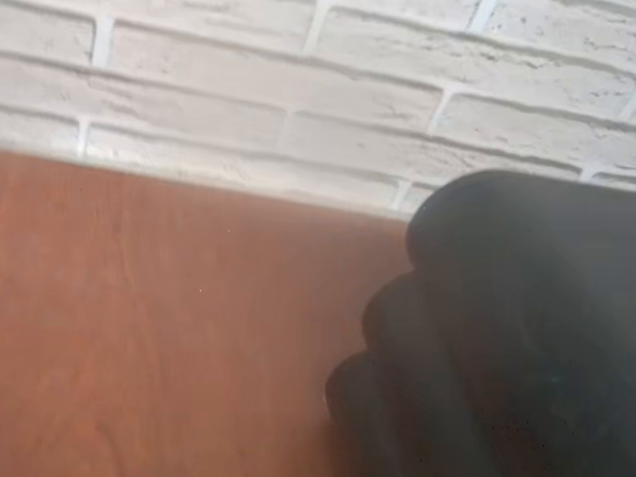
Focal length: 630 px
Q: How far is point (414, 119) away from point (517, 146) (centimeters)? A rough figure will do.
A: About 11cm.
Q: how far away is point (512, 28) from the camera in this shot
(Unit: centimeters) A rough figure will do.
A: About 58cm.
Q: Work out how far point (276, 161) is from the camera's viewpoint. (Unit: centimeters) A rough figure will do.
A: About 62cm.
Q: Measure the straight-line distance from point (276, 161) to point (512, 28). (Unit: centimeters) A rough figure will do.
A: About 23cm.
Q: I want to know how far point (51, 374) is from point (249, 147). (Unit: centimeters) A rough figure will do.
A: About 30cm.
